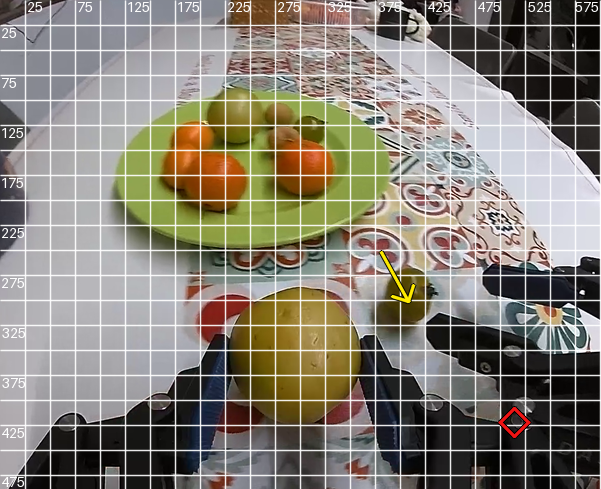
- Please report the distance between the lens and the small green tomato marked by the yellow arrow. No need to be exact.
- 16 centimetres
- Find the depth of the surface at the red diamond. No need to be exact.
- 6 centimetres
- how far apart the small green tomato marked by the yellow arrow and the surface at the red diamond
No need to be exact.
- 10 centimetres
